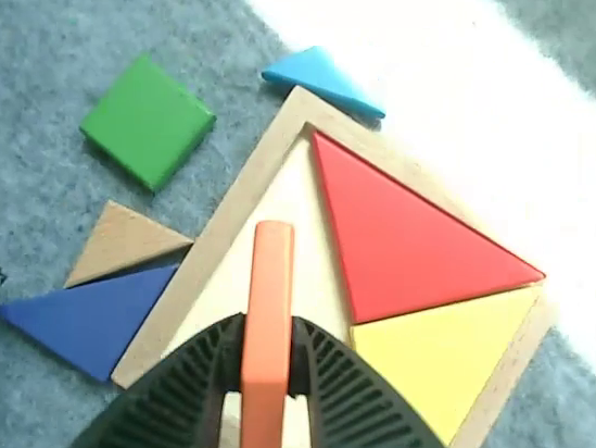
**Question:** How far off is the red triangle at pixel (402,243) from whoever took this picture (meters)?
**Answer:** Around 0.17 meters.

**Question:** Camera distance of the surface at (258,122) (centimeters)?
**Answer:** Looks like 18 centimeters.

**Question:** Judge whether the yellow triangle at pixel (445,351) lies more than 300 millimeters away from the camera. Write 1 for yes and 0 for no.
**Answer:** 0

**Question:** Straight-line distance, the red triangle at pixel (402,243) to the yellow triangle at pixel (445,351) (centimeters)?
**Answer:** I get 4 centimeters.

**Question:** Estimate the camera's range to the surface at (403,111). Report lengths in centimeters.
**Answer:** About 19 centimeters.

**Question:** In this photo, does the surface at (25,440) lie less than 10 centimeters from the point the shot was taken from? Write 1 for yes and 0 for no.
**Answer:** 0

